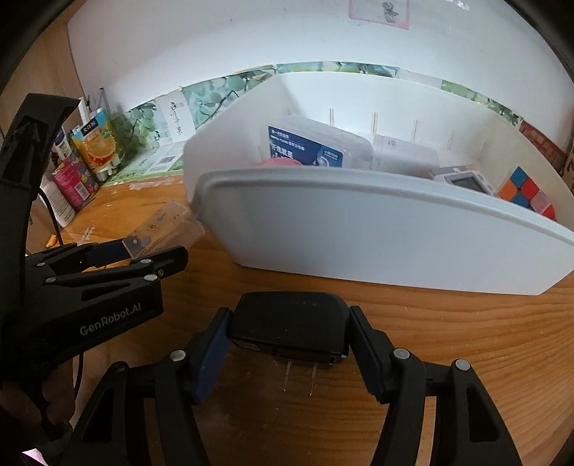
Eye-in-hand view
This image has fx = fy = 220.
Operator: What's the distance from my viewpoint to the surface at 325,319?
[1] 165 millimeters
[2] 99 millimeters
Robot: 2
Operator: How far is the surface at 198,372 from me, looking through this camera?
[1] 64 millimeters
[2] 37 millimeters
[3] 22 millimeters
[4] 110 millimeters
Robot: 1
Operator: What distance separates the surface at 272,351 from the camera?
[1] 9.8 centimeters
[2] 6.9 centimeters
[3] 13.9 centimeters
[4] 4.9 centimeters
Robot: 1
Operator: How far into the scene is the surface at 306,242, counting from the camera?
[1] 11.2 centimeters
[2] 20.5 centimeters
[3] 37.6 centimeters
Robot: 1
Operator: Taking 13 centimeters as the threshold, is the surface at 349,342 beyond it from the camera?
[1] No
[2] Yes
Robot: 1
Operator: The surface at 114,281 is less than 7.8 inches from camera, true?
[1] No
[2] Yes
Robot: 2
